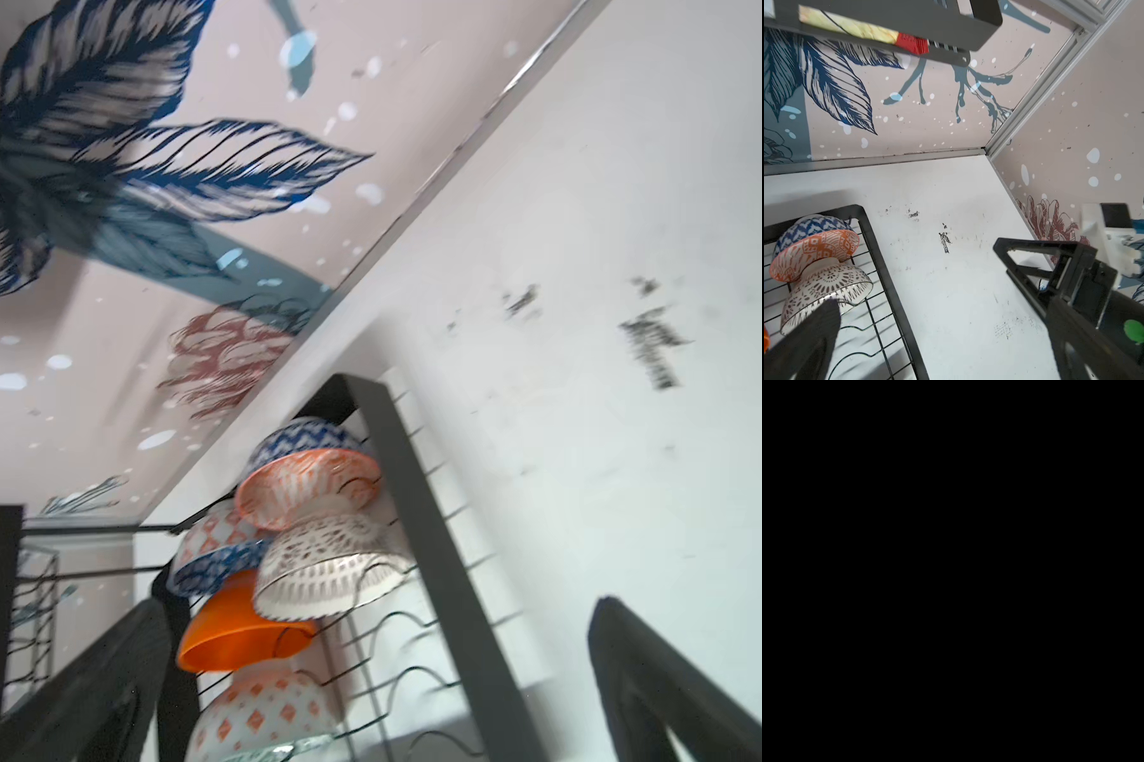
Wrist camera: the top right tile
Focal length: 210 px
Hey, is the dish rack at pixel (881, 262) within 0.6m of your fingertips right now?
yes
